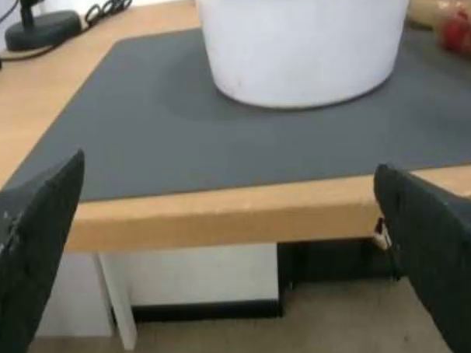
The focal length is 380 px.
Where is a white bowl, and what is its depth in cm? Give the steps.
Position in the image: (304, 13)
Opposite edges: (204, 39), (407, 5)
Size in pixels = sqrt((407 - 204)^2 + (39 - 5)^2) = 206 px
Real size ≈ 18.4 cm
Distance = focal length * real size / size in pixels = 380 * 18.4 / 206 = 33.9 cm
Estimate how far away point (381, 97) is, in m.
0.36
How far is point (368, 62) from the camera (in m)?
0.34
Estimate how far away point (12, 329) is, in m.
0.08
